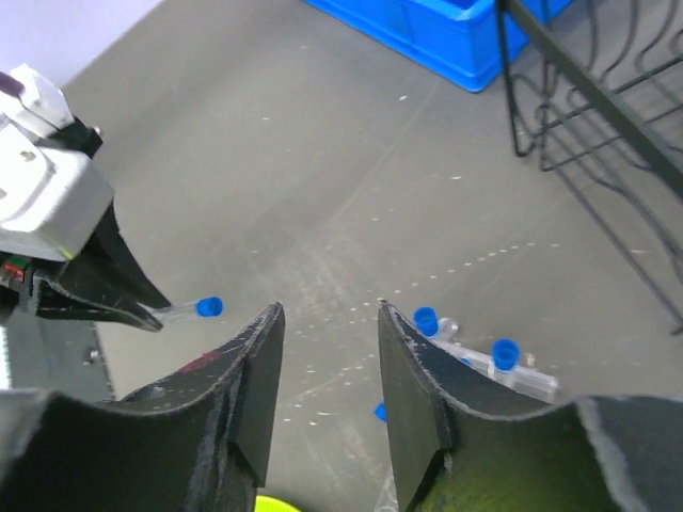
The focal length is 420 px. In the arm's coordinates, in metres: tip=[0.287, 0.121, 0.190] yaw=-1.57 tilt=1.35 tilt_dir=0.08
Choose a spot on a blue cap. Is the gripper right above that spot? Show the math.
Blue cap: pixel (506, 352)
Spot straight below the gripper: (419, 392)
Offset right in the picture ~ 0.060 m
Offset up in the picture ~ 0.002 m
Picture right, in the arm's axes = (cos(yaw), sin(yaw)) = (cos(-1.57), sin(-1.57)) = (0.001, -1.000)
Picture up, in the arm's axes = (-sin(yaw), cos(yaw)) = (1.000, 0.001)
Move = offset right * picture right + offset up * picture up = 0.060 * (0.001, -1.000) + 0.002 * (1.000, 0.001) = (0.002, -0.060) m
New position = tip + move = (0.287, 0.121) + (0.002, -0.060) = (0.289, 0.061) m
Distance to move = sqrt(0.002**2 + (-0.060)**2) = 0.060 m
Lined up (within 0.02 m)? 0.060 >= 0.02, so no
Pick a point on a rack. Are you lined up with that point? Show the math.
Rack: pixel (596, 107)
Spot straight below the gripper: (419, 392)
Offset right in the picture ~ 0.112 m
Offset up in the picture ~ 0.091 m
Picture right, in the arm's axes = (cos(yaw), sin(yaw)) = (cos(-1.57), sin(-1.57)) = (0.001, -1.000)
Picture up, in the arm's axes = (-sin(yaw), cos(yaw)) = (1.000, 0.001)
Move = offset right * picture right + offset up * picture up = 0.112 * (0.001, -1.000) + 0.091 * (1.000, 0.001) = (0.091, -0.112) m
New position = tip + move = (0.287, 0.121) + (0.091, -0.112) = (0.378, 0.009) m
Distance to move = sqrt(0.091**2 + (-0.112)**2) = 0.144 m
Lined up (within 0.02 m)? 0.144 >= 0.02, so no
